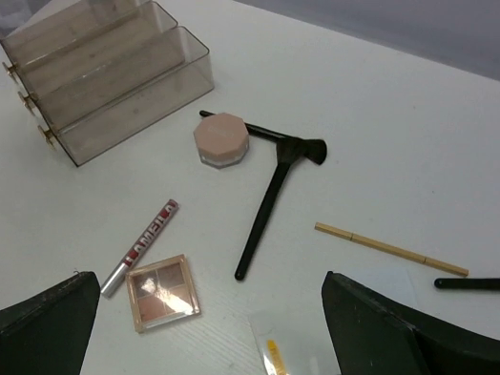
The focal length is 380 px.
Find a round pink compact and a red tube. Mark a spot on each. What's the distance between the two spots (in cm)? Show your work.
Round pink compact: at (220, 139), depth ≈ 45.0 cm
Red tube: at (142, 245), depth ≈ 41.8 cm
Gap across the image ≈ 15.3 cm
Depth gap = 45.0 - 41.8 = 3.2 cm
Straight-line distance = sqrt(gap across the image^2 + depth gap^2) = sqrt(15.3^2 + 3.2^2) = 15.6 cm
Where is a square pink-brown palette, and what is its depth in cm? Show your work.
Position in the image: (162, 291)
Edge pixels: (131, 303), (192, 284)
Span in pixels = sqrt((192 - 131)^2 + (303 - 284)^2) = 64 px
Actual span ≈ 6.7 cm
Depth = focal length * actual span / span in pixels = 380 * 6.7 / 64 = 39.8 cm
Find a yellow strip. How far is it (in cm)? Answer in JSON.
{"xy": [277, 363], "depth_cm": 34.2}
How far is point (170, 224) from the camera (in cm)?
43.6
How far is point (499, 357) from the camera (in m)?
0.065
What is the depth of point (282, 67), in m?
0.535
